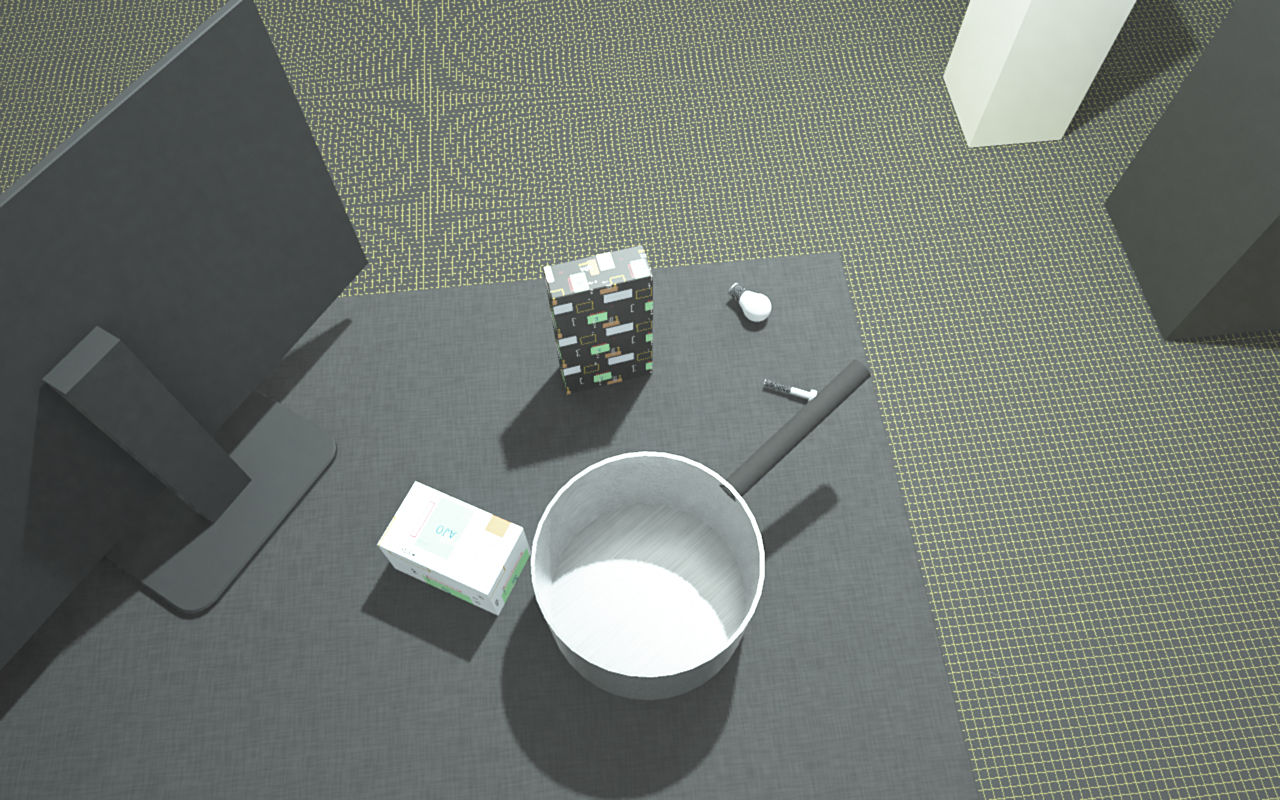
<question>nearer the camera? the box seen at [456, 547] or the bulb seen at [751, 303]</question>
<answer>Closer: the box</answer>
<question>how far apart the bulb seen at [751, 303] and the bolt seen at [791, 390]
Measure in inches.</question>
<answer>About 4.3 inches, straight-line.</answer>
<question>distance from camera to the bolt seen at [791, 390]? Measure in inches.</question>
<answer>Looks like 39.3 inches.</answer>
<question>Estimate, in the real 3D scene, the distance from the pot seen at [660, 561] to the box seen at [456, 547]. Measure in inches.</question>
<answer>It's about 7.8 inches.</answer>
